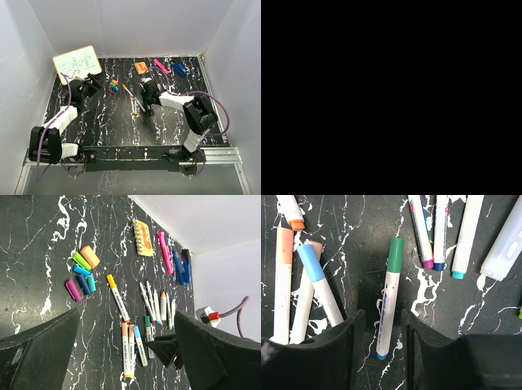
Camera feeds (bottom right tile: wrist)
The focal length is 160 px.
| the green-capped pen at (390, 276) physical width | 13 millimeters. |
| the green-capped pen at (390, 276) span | 122 millimeters. |
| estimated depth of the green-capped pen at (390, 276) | 145 millimeters. |
